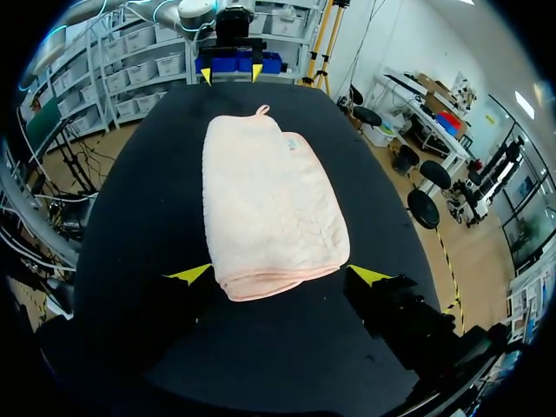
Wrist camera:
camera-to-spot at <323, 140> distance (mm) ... 444
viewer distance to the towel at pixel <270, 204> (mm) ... 271
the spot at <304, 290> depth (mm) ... 232
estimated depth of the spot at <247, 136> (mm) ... 339
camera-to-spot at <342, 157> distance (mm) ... 416
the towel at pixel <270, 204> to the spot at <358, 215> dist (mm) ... 168
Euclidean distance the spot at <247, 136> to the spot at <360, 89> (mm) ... 2375
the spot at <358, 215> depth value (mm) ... 322
